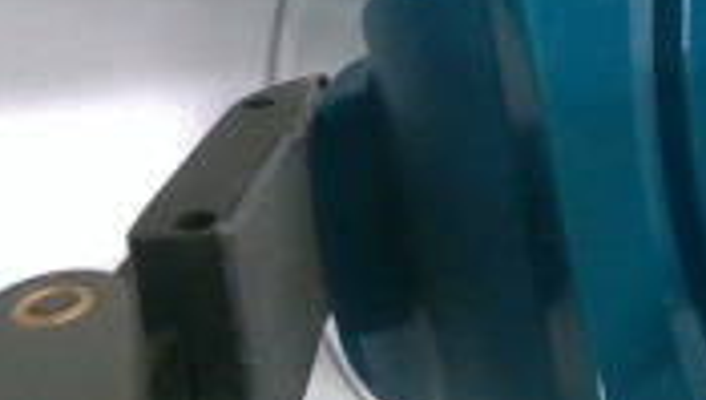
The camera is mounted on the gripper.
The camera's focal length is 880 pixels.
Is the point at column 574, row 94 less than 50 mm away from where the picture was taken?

no

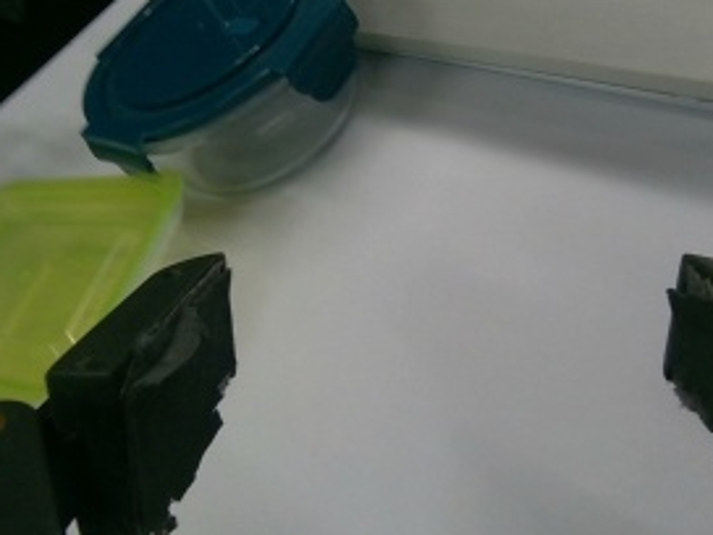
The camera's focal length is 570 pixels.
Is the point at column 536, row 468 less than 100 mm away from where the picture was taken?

no

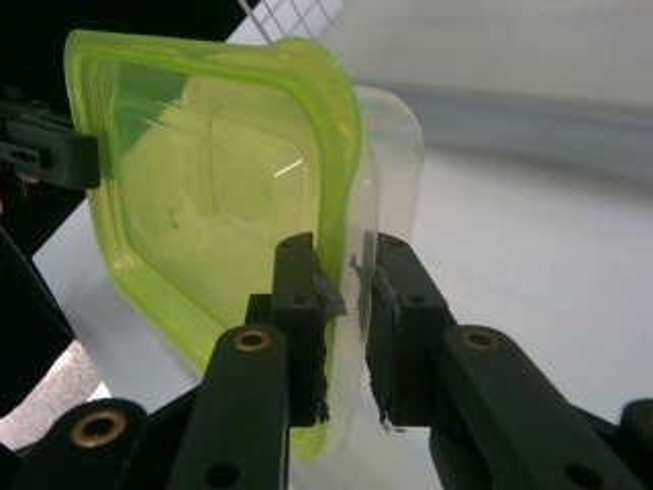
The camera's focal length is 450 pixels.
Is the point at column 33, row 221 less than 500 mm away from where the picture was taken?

no

